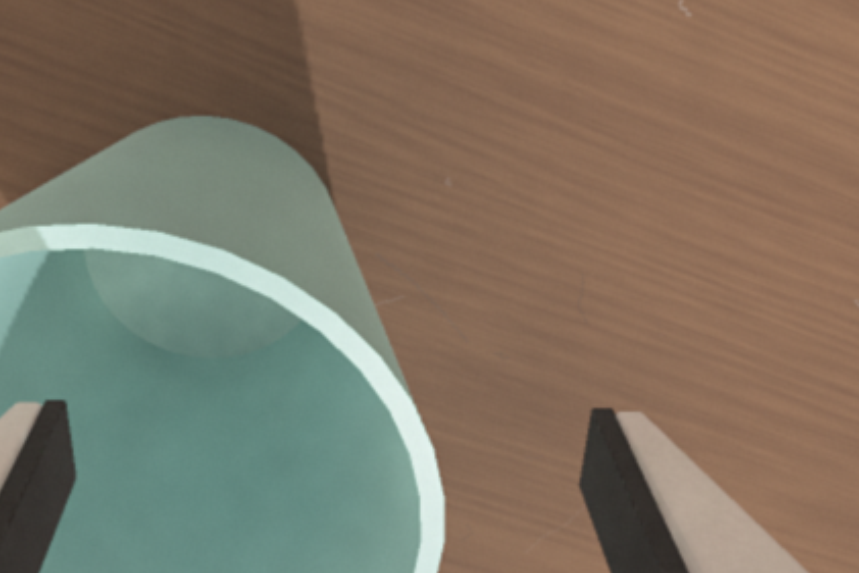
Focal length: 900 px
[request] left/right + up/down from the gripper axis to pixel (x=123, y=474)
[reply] Roughly 4.2 centimetres to the left and 5.9 centimetres down.
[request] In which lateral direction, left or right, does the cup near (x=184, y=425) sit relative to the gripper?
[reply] That's left.
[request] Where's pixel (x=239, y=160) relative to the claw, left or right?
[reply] Pretty sure it's left.
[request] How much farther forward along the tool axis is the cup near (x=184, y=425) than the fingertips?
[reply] 8.1 centimetres from the fingertips.
